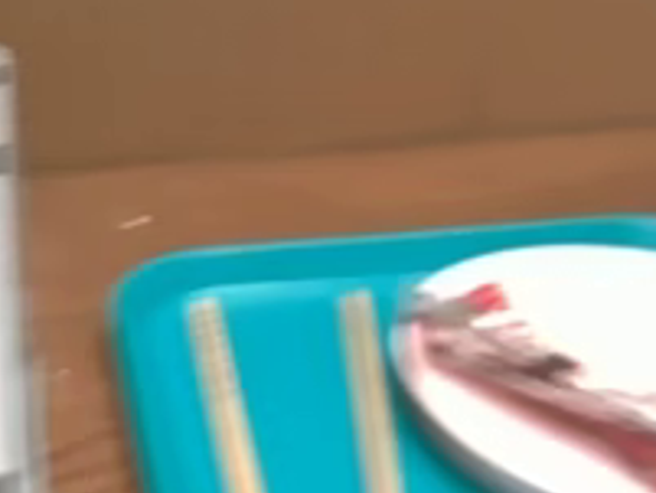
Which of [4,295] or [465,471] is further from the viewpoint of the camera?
[465,471]

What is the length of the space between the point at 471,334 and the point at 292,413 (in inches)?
3.07

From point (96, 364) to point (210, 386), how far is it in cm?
5.2

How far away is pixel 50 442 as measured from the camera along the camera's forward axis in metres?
0.388

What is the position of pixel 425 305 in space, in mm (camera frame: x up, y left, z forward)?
(-24, -37, 445)

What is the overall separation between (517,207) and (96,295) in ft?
0.790

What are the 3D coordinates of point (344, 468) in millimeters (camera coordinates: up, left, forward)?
(-79, -4, 389)

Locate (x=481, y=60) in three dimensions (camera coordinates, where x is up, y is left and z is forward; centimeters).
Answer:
(11.2, -8.8, 67.6)

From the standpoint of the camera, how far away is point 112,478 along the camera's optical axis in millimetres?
375

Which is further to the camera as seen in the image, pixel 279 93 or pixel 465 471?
pixel 279 93

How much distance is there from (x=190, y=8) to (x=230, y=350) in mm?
235

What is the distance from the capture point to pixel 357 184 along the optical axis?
619 millimetres

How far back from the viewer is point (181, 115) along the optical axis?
626mm

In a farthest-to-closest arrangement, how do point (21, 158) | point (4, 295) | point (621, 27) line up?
point (621, 27)
point (21, 158)
point (4, 295)

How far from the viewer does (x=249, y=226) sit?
563 mm

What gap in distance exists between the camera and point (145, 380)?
0.413 metres

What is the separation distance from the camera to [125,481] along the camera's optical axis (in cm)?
37.4

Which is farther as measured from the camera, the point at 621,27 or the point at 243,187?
the point at 621,27

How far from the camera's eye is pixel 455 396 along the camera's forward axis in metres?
0.412

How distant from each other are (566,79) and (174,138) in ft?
0.810

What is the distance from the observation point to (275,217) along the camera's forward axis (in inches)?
22.55

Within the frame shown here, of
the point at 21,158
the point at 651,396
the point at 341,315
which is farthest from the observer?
the point at 21,158

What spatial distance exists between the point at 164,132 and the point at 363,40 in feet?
0.420
